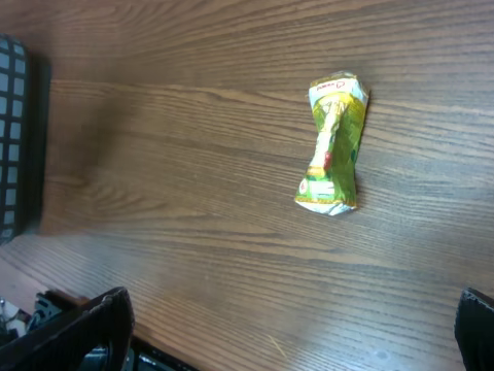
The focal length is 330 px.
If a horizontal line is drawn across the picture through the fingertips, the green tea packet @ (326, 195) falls above it.
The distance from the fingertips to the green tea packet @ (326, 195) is 0.215 metres.
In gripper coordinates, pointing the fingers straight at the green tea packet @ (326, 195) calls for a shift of 0.030 metres to the right and 0.066 metres down.
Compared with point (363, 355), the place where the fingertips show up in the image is higher.
